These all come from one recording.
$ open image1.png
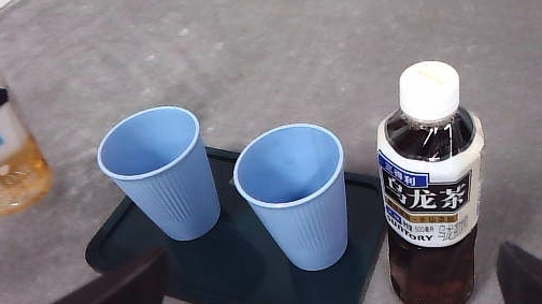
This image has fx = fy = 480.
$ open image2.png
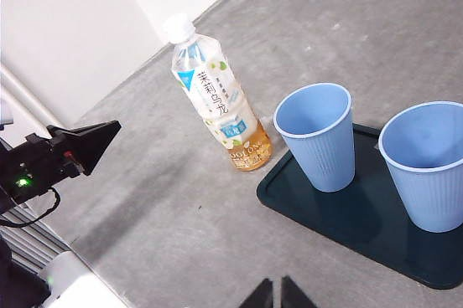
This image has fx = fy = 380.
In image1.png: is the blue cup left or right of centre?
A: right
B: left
B
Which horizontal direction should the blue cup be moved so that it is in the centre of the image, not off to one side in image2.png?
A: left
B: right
A
